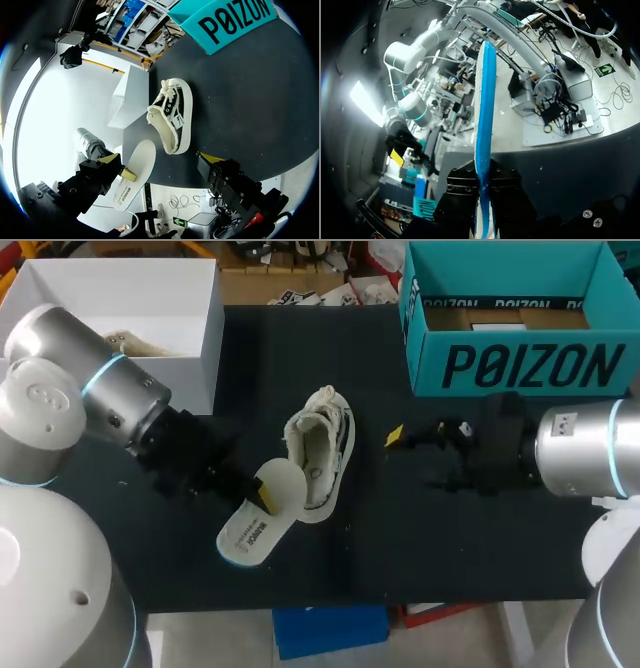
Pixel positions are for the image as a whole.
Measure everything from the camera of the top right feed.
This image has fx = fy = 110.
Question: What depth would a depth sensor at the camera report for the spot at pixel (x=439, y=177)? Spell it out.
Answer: sixty-two centimetres

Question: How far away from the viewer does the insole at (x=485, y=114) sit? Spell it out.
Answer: seven centimetres

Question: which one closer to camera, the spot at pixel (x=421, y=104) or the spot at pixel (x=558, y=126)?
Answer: the spot at pixel (x=421, y=104)

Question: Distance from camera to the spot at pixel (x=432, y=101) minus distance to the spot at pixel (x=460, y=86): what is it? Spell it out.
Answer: sixty-nine centimetres

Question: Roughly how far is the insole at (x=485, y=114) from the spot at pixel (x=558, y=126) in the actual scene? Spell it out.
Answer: ninety-one centimetres

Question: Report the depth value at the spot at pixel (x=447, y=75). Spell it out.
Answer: two hundred six centimetres

